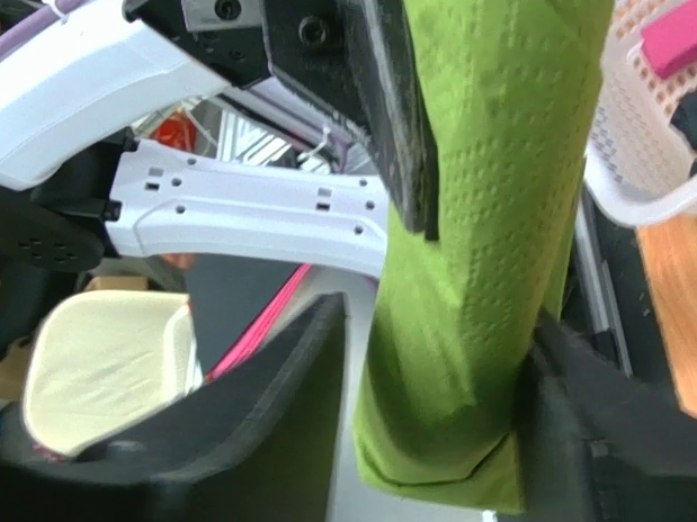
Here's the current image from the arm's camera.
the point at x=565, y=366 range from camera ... 10 cm
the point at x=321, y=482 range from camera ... 13 cm
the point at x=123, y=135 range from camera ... 45 cm
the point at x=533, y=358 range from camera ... 12 cm
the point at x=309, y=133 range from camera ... 85 cm
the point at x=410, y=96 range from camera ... 10 cm
